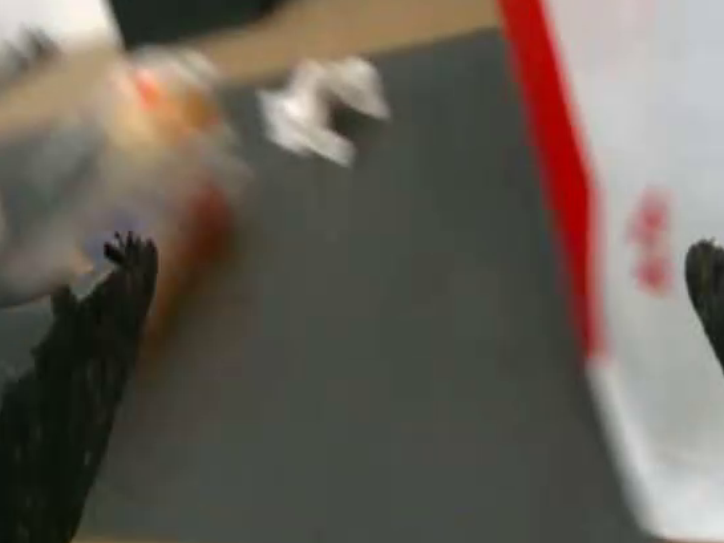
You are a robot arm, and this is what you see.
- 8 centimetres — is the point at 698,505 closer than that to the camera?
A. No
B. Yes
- A
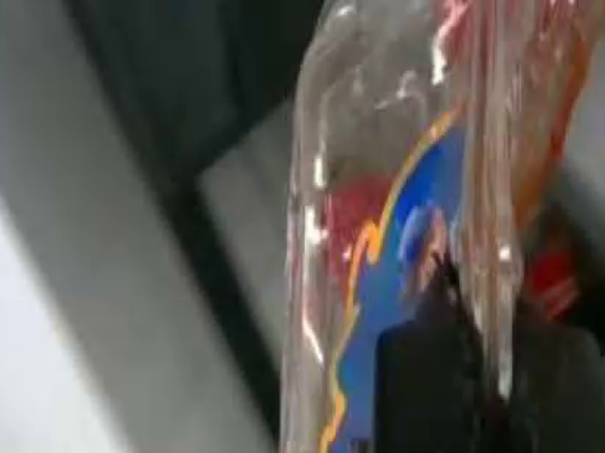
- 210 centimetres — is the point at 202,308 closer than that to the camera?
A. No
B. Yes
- B
